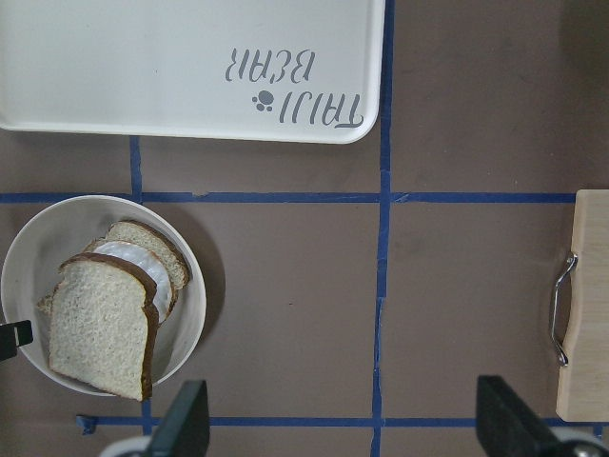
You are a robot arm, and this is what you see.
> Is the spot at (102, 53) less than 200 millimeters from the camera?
No.
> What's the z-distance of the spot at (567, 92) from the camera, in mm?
The depth is 420 millimeters.
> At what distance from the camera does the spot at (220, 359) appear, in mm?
Estimated at 460 millimeters.
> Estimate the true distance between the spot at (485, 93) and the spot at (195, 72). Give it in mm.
approx 276 millimeters
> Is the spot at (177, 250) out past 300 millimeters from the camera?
Yes.
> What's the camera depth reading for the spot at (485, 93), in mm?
Around 421 millimeters.
